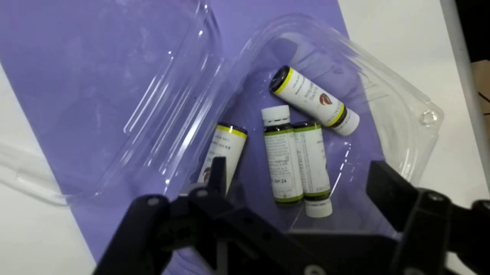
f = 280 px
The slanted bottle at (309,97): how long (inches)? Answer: ~3.2 in
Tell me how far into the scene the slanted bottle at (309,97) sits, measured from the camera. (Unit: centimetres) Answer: ~21.7 cm
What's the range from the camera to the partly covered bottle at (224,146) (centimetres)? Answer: ~20.3 cm
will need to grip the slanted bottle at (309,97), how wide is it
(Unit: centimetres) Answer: ~2.3 cm
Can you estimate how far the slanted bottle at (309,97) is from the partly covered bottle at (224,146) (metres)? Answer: ~0.077 m
